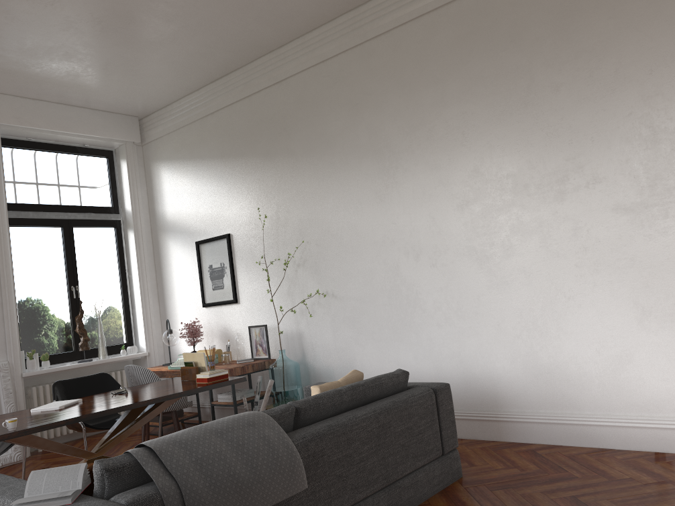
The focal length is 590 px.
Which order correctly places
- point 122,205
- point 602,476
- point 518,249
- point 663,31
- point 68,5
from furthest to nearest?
1. point 122,205
2. point 68,5
3. point 518,249
4. point 663,31
5. point 602,476

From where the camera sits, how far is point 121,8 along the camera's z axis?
16.9ft

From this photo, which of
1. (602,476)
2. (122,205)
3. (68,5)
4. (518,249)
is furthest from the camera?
(122,205)

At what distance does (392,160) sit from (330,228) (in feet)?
3.19

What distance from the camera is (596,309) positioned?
4.32 meters

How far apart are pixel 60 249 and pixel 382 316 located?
13.9 ft

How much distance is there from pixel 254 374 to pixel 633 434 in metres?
3.96

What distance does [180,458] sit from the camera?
2508mm

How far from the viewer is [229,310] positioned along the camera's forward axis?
6.98 metres

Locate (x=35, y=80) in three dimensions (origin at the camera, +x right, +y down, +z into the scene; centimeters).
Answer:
(-321, -184, 639)

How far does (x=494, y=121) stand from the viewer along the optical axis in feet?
15.8

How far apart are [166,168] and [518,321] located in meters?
5.00

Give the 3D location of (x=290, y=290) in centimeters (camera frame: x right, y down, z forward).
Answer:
(-50, 40, 633)

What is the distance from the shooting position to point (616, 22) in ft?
13.8

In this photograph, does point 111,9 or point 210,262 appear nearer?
point 111,9

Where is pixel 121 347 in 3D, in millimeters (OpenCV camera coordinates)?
(-2801, 1221, 7680)

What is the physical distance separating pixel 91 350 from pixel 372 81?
4.75 meters

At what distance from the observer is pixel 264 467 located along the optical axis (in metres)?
2.71

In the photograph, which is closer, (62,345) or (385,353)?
(385,353)

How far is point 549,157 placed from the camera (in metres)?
4.52

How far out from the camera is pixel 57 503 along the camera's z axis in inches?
89.5

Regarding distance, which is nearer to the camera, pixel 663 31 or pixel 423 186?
pixel 663 31

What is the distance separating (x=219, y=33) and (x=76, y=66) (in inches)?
62.4
